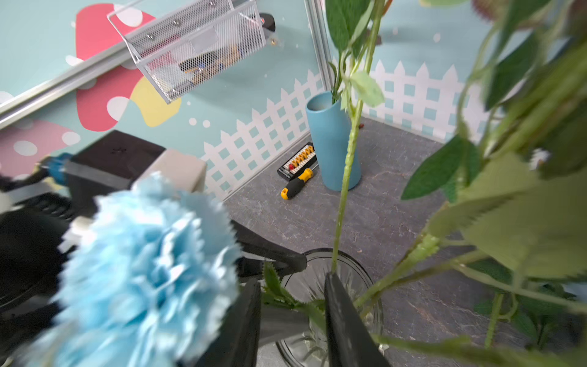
**From the gripper's perspective, how far above or below its aim is the stem located at (498, 298)? Answer in centimetres.**
17.3 centimeters down

**The stem located at (498, 298) — left of the gripper or not? Return a boolean.**
False

**Give the lateral move that would center the gripper on the blue vase. Answer in centimetres.**
7.5 centimeters right

